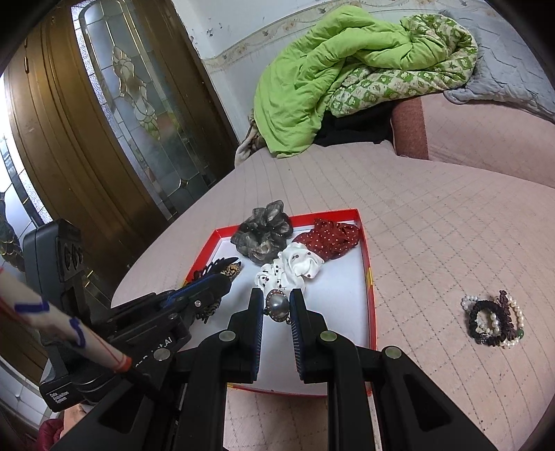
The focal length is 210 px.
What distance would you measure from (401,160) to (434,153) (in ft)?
0.347

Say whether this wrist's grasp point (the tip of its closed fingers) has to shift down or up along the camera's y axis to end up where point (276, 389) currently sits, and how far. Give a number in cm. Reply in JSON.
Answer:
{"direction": "down", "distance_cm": 11.7}

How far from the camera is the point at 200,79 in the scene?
0.854 meters

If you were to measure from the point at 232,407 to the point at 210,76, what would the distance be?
1304 mm

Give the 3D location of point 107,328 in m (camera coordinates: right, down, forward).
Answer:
(-0.136, 0.072, 0.122)

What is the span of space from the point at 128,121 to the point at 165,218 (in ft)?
1.642

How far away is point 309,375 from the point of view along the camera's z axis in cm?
6.4

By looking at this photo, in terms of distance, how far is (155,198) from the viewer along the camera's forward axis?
85.2 centimetres

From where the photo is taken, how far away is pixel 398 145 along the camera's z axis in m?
0.500

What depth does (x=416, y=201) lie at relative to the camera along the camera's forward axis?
324 millimetres

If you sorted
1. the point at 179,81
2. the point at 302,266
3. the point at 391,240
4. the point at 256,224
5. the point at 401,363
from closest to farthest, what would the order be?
the point at 401,363 < the point at 302,266 < the point at 391,240 < the point at 256,224 < the point at 179,81

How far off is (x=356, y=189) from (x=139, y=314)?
42.4 centimetres

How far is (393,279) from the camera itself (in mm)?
237

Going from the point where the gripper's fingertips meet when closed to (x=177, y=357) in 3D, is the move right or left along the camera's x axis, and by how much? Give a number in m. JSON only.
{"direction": "left", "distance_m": 0.039}

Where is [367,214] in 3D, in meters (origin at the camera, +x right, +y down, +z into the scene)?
(0.163, -0.043, 0.344)

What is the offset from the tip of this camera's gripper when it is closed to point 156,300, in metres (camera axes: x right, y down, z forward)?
(-0.105, 0.018, 0.034)

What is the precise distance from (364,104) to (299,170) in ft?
0.942

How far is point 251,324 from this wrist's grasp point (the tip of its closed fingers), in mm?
44

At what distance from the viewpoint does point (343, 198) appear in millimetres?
401

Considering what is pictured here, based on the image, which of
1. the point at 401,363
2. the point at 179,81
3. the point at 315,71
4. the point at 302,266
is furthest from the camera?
the point at 179,81

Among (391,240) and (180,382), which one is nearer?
(180,382)

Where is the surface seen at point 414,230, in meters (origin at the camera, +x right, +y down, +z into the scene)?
(0.220, -0.015, 0.280)

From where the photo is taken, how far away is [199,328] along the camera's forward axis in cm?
26.5

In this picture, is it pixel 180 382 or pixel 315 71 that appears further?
pixel 315 71

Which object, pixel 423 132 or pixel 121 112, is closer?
pixel 423 132

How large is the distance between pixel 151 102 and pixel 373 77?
91.6 cm

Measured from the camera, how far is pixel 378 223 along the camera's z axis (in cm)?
31.8
